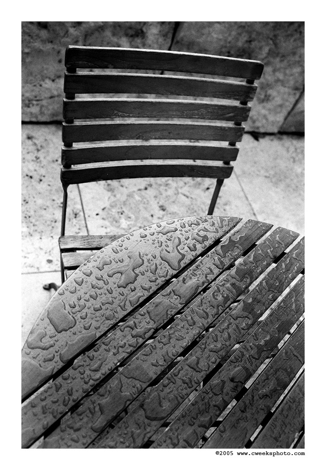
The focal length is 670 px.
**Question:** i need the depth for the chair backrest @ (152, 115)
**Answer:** approximately 140.1 centimeters

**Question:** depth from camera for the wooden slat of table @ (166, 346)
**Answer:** approximately 113.6 centimeters

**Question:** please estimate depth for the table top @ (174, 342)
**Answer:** approximately 114.1 centimeters

